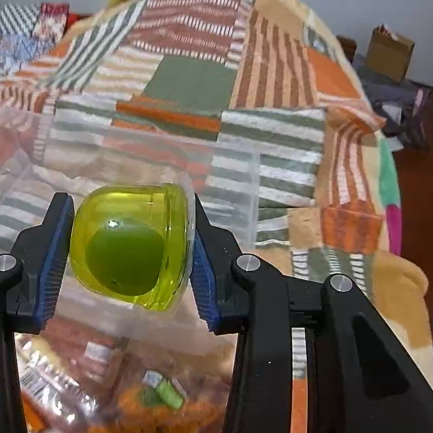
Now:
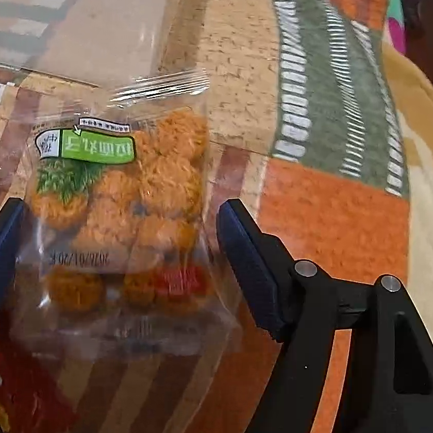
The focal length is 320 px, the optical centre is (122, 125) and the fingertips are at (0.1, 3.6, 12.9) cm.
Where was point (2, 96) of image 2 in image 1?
[112, 357]
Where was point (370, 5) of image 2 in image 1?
[365, 237]
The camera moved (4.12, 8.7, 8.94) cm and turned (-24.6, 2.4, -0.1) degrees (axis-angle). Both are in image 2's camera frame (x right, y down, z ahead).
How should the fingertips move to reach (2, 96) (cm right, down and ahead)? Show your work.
In image 1: (112, 357)
Lens distortion: large, but it mostly cancels out here
With the camera's turn undone = (112, 357) rotated by (24.6, -2.4, 0.1) degrees = (101, 189)
Parallax in x = 101 − 2 = 99 px
Pixels from centre = 101 − 122 = -21 px
Depth = (focal length × move right − pixels from centre × move ahead) ÷ parallax = (320 × 4.12 − (-21) × 8.94) ÷ 99 = (1318.4 − (-187.74)) ÷ 99 = 1506.14 ÷ 99 = 15.2 cm
Right of the camera ≈ -6.1 cm
Down from the camera ≈ -1.5 cm
From the fingertips = (right, down, depth) − fingertips = (-6.1, -1.5, 15.2) − (0.1, 3.6, 12.9) = (-6.2, -5.1, 2.3) cm
Between the fingers? no
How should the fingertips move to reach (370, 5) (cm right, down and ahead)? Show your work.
In image 1: (365, 237)
Lens distortion: too large to triangulate
Estimated depth ≈ 16.5 cm
Right of the camera ≈ 17.8 cm
Down from the camera ≈ -8.6 cm
From the fingertips = (right, down, depth) − fingertips = (17.8, -8.6, 16.5) − (0.1, 3.6, 12.9) = (17.7, -12.2, 3.6) cm
Between the fingers? no
